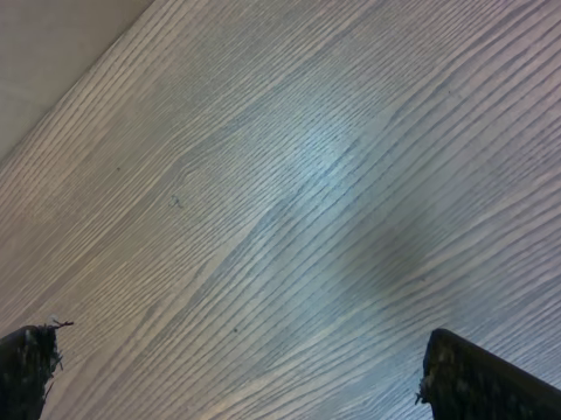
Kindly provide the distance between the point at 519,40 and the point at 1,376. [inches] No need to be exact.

roughly 16 inches

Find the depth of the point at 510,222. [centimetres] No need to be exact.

It's 34 centimetres away.

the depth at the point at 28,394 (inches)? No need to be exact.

Looks like 3 inches.

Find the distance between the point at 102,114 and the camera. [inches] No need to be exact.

Its depth is about 16 inches.

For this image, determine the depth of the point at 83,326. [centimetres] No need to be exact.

Roughly 41 centimetres from the viewpoint.

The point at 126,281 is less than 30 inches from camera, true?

yes

